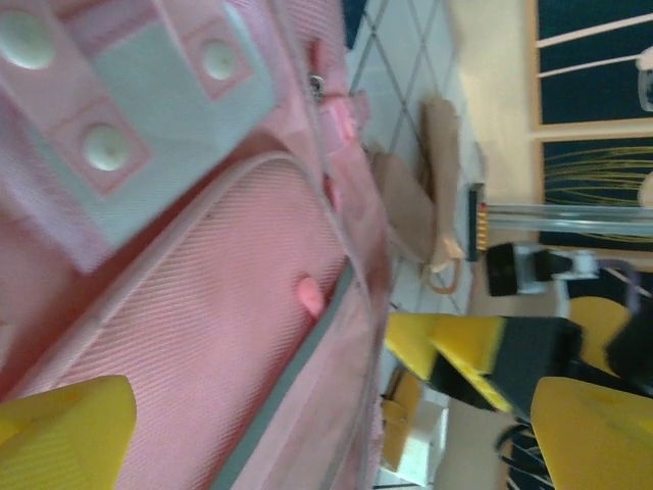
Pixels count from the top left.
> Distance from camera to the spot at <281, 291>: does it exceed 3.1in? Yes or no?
yes
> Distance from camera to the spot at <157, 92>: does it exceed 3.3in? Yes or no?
yes
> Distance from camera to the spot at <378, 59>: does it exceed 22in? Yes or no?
no
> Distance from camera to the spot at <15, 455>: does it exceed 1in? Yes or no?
yes
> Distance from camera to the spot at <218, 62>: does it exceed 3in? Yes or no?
yes
